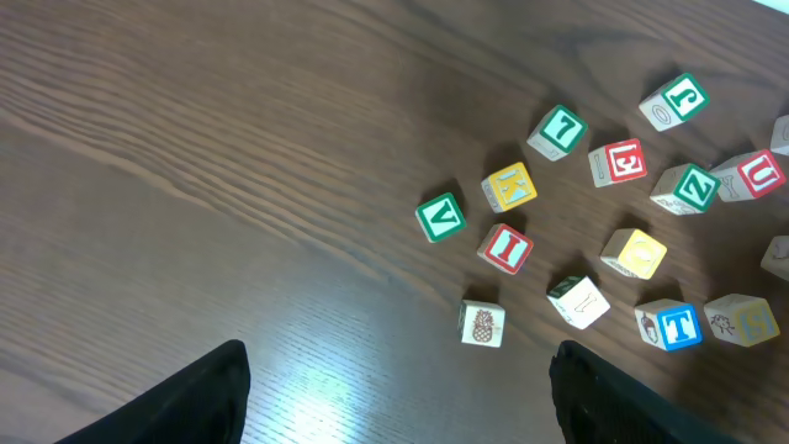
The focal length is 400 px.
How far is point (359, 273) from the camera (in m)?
0.34
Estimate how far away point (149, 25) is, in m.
0.35
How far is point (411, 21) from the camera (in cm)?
35.2
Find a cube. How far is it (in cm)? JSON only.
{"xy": [678, 100], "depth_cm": 31.6}
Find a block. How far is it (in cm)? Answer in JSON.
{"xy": [741, 320], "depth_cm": 30.8}
